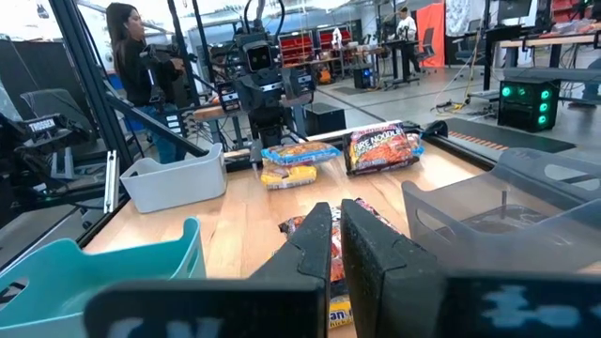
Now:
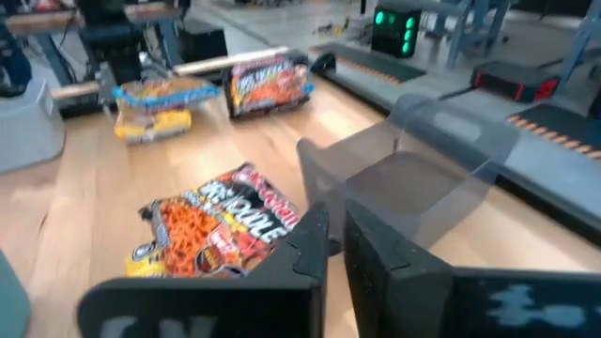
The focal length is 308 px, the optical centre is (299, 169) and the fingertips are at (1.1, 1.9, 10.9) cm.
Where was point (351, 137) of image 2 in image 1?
[452, 185]
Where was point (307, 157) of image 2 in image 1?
[408, 193]
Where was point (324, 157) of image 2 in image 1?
[424, 196]
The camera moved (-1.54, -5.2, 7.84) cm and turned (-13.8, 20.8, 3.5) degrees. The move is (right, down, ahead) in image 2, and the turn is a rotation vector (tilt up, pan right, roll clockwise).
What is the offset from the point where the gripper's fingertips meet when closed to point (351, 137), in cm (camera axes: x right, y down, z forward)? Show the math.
Match in image 1: (452, 185)
Lens distortion: small
Without the rotation = (452, 185) rotated by (13.8, -20.8, -3.5) degrees = (329, 106)
Parallax in y = 106 − 137 = -31 px
Pixels from centre = 106 − 169 = -63 px
Depth = (focal length × move down − pixels from centre × move ahead) ÷ parallax = (308 × (-5.2) − (-63) × 7.84) ÷ (-31) = (-1601.6 − (-493.92)) ÷ (-31) = -1107.68 ÷ (-31) = 35.7 cm
Right of the camera = (x − centre x) × depth ÷ focal length = (351 − 299) × 35.7 ÷ 308 = 6.0 cm
Down from the camera = (y − centre y) × depth ÷ focal length = (137 − 169) × 35.7 ÷ 308 = -3.7 cm
From the fingertips = (right, down, depth) − fingertips = (6.0, -3.7, 35.7) − (1.1, 1.9, 10.9) = (4.9, -5.6, 24.8) cm
Between the fingers? no
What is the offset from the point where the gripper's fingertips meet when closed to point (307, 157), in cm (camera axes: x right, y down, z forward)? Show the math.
Match in image 1: (408, 193)
Lens distortion: small
Without the rotation = (408, 193) rotated by (13.8, -20.8, -3.5) degrees = (291, 115)
Parallax in y = 115 − 157 = -42 px
Pixels from centre = 115 − 169 = -54 px
Depth = (focal length × move down − pixels from centre × move ahead) ÷ parallax = (308 × (-5.2) − (-54) × 7.84) ÷ (-42) = (-1601.6 − (-423.36)) ÷ (-42) = -1178.24 ÷ (-42) = 28.1 cm
Right of the camera = (x − centre x) × depth ÷ focal length = (307 − 299) × 28.1 ÷ 308 = 0.7 cm
Down from the camera = (y − centre y) × depth ÷ focal length = (157 − 169) × 28.1 ÷ 308 = -1.1 cm
From the fingertips = (right, down, depth) − fingertips = (0.7, -1.1, 28.1) − (1.1, 1.9, 10.9) = (-0.4, -3.0, 17.2) cm
Between the fingers? no
